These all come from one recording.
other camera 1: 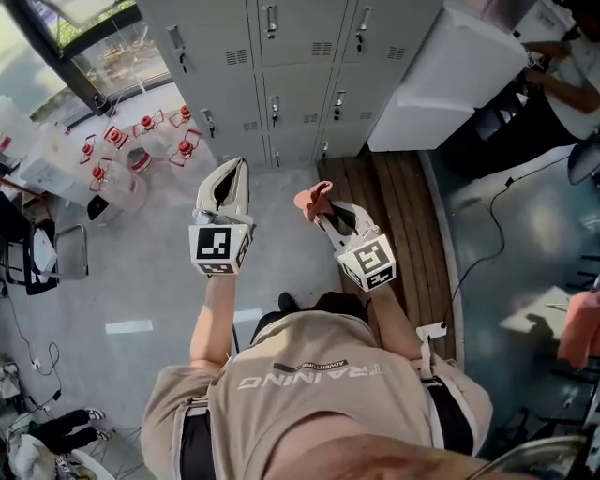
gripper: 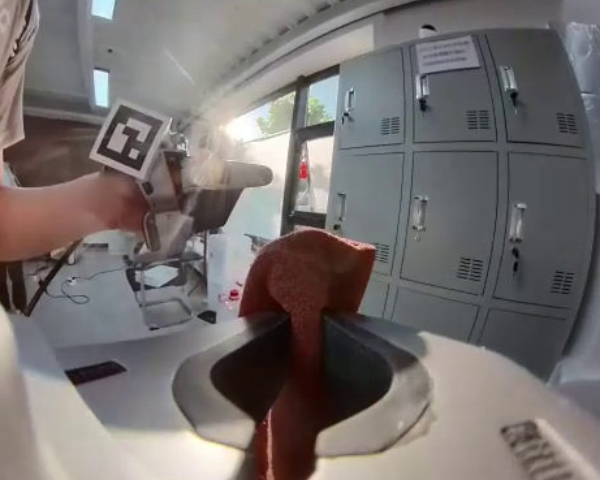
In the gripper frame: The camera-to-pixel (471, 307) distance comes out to 46 centimeters.
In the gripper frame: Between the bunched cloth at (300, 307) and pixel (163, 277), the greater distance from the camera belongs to pixel (163, 277).
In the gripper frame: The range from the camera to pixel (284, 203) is 198 centimeters.
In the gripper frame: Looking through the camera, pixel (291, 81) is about 182 centimeters away.
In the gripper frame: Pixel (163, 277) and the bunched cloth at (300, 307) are 184 centimeters apart.
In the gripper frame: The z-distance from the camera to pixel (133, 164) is 14 centimeters.
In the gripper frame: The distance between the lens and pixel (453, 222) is 49 centimeters.
